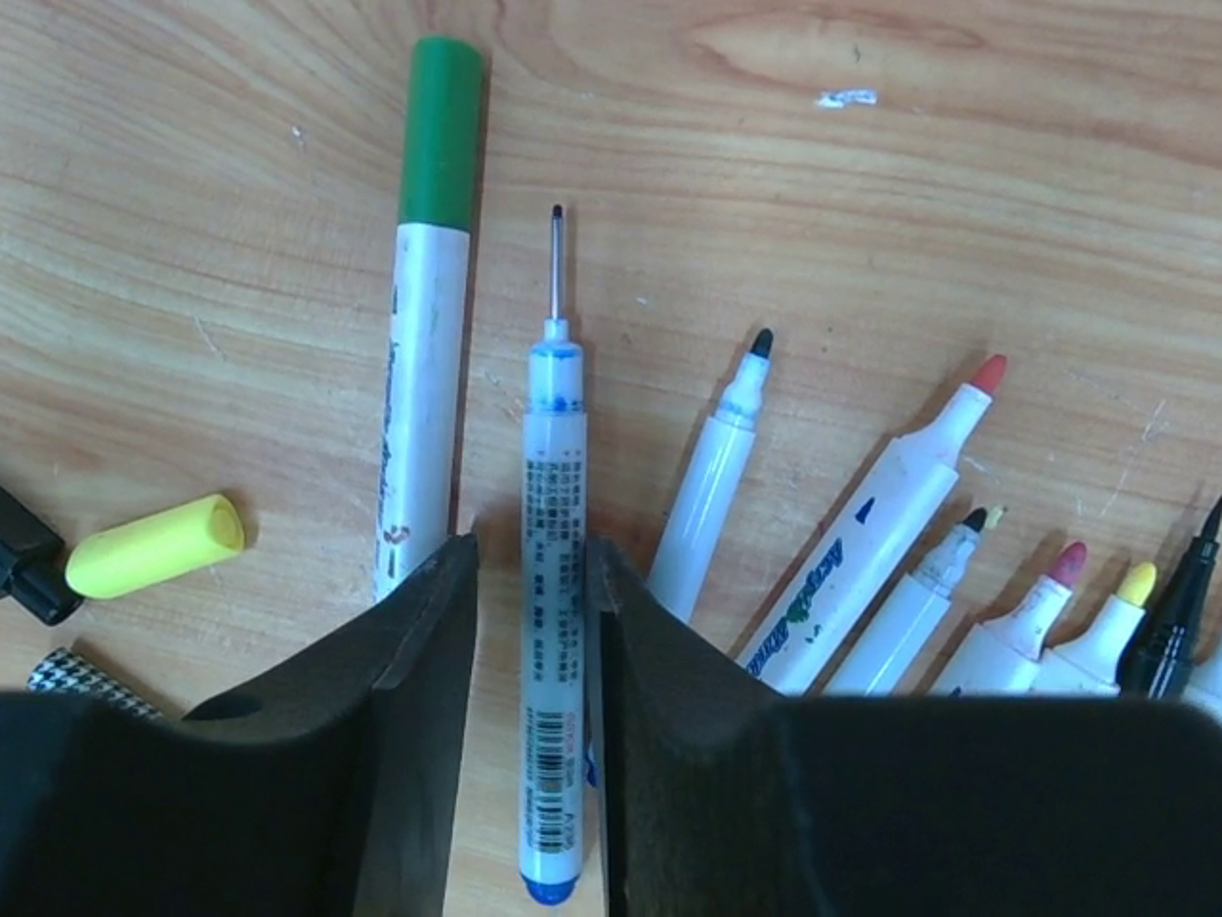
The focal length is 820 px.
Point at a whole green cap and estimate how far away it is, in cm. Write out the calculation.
Pixel: (449, 67)
Opposite edges: (405, 130), (477, 136)
Span in pixels = √((477 − 405)² + (136 − 130)²) = 72 px
Real span ≈ 1.2 cm
Distance = focal length × real span ÷ span in pixels = 820 × 1.2 ÷ 72 = 13.7 cm
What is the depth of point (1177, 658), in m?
0.137
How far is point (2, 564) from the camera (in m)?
0.151
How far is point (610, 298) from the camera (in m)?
0.146
